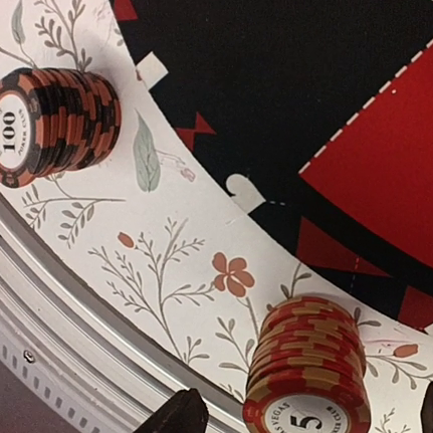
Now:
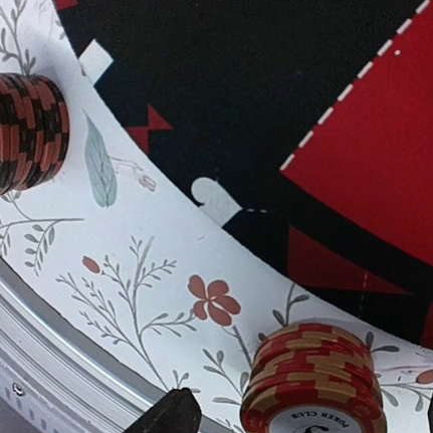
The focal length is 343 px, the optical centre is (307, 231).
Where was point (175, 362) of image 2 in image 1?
[190, 329]
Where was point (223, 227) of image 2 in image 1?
[249, 214]
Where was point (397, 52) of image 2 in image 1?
[394, 91]
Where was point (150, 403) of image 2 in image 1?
[160, 370]
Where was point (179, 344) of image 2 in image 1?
[196, 312]
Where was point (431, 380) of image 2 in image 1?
[406, 354]
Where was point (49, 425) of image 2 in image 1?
[53, 393]
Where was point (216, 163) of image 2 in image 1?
[248, 163]
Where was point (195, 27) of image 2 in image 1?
[240, 55]
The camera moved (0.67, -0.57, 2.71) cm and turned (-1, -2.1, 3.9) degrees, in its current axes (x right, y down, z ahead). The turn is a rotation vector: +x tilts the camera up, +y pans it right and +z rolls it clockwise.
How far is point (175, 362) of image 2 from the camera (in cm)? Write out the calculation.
Match in image 1: (190, 329)
Lens distortion: too large to triangulate
Estimated depth ~ 11.8 cm
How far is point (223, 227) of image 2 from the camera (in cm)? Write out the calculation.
Match in image 1: (249, 214)
Lens distortion: small
With the camera's turn undone = (249, 214) rotated by (1, 2.1, -3.9) degrees = (261, 212)
Parallax in x = 261 - 223 = 38 px
Pixels from centre = 261 - 307 = -46 px
Depth = (focal length * move right - pixels from centre * move ahead) / parallax = (343 * 0.67 - (-46) * 2.71) / 38 = (229.81 - (-124.66)) / 38 = 354.47 / 38 = 9.3 cm
